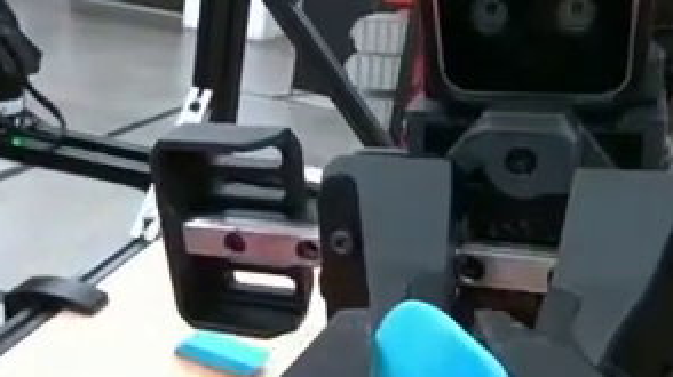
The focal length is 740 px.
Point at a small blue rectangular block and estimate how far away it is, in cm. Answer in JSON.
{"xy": [216, 350], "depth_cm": 44.1}
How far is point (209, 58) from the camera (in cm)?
65.6
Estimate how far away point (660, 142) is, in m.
0.163
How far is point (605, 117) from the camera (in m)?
0.166
